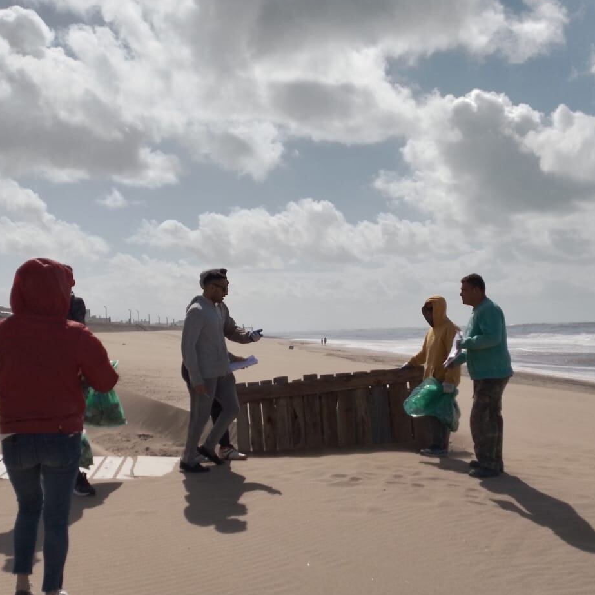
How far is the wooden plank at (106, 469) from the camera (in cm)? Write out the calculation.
Endpoints: (91, 478), (125, 457)
Real span ≈ 43.2 cm
Span in the image = √((125 − 91)² + (478 − 457)²) = 40 px
Focal length ≈ 620 px
Depth = focal length × real span / span in the image = 620 × 43.2 / 40 = 669.6 cm
